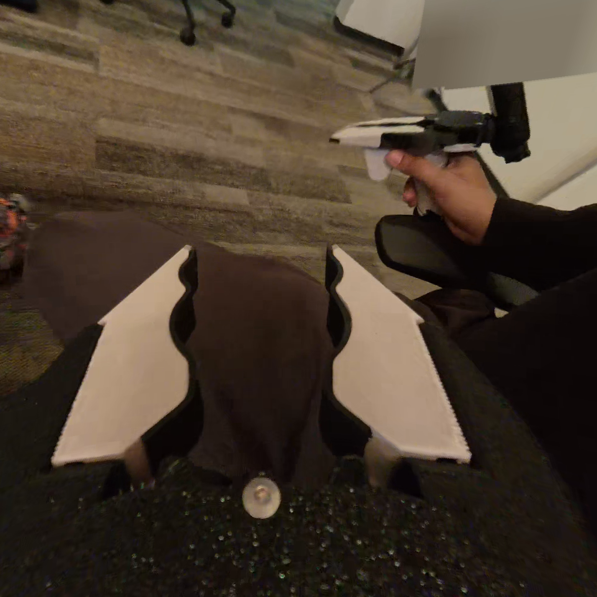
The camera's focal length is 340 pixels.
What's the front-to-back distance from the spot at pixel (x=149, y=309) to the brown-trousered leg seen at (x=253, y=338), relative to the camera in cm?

17.5cm

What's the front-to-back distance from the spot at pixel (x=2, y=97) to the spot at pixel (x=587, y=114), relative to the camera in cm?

85.0cm

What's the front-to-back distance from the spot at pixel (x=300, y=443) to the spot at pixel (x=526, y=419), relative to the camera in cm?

3.1cm

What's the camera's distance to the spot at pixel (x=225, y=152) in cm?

126.6cm

